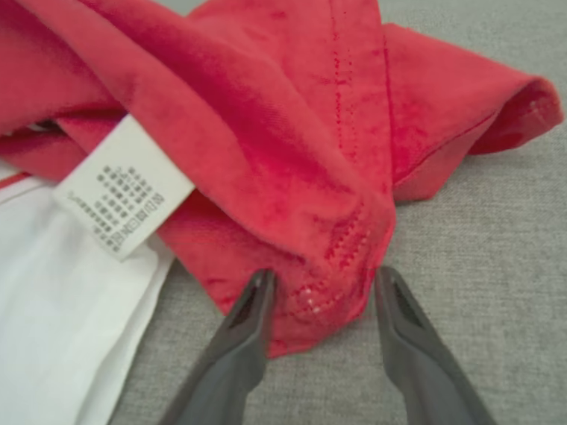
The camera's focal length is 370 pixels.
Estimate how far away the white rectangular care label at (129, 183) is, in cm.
10.2
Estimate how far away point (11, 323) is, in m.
0.11
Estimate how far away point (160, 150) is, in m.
0.10
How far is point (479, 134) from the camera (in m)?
0.12
